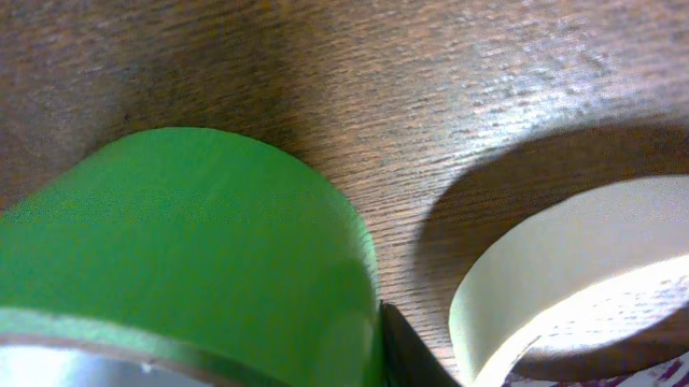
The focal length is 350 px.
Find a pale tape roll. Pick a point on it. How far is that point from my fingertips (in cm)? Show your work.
Where the fingertips would meet: pixel (340, 320), depth ~ 9.5 cm
Pale tape roll: pixel (604, 242), depth ~ 7.2 cm
Ahead = object depth - fingertip depth = 7.2 - 9.5 = -2.3 cm
Right of the fingertips ~ 5.5 cm
Down from the fingertips ~ -2.4 cm
Straight-line distance = sqrt(ahead**2 + right**2 + down**2) = sqrt((-2.3)**2 + 5.5**2 + (-2.4)**2) = 6.4 cm
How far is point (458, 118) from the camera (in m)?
0.077
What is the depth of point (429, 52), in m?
0.070
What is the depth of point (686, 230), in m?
0.067
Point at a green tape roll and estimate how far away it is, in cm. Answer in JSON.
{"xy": [187, 258], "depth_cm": 5.2}
